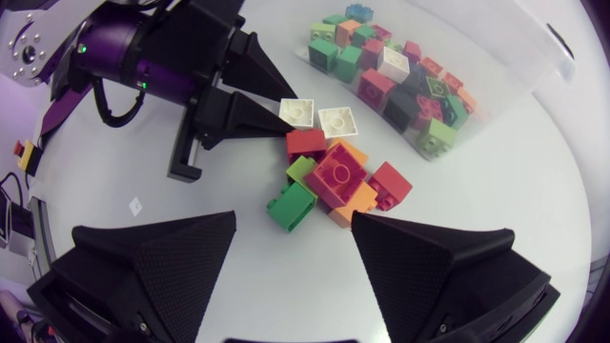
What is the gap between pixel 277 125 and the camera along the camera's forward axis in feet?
0.58

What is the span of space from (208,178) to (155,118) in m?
0.13

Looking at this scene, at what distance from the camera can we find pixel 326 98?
235 mm

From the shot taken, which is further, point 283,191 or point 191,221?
point 283,191

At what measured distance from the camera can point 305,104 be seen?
0.20 metres

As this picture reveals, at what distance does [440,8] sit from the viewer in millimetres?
79

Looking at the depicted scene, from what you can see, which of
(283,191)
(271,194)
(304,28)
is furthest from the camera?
(304,28)

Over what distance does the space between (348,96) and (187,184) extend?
7.77 inches

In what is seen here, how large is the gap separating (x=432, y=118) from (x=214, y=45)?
17.0cm

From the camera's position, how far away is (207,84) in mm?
130

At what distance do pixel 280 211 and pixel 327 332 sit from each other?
11.2 cm

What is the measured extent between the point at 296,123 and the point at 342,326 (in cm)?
18.5

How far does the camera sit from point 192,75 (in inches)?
4.68

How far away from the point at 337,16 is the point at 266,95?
0.10 metres

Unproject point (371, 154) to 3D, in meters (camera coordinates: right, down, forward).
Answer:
(0.073, -0.006, 0.203)

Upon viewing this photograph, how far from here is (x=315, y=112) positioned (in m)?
0.23

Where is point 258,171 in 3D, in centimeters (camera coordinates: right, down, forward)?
(-3.5, 1.1, 19.9)

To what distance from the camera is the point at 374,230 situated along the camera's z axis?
8.5 cm

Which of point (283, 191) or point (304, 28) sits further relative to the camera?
point (304, 28)

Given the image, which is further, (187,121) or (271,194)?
(271,194)

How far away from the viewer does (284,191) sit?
0.528ft

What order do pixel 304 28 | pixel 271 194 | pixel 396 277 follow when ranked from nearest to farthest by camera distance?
pixel 396 277 < pixel 271 194 < pixel 304 28

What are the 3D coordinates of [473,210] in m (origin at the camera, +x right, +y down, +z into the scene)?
(0.190, 0.053, 0.171)
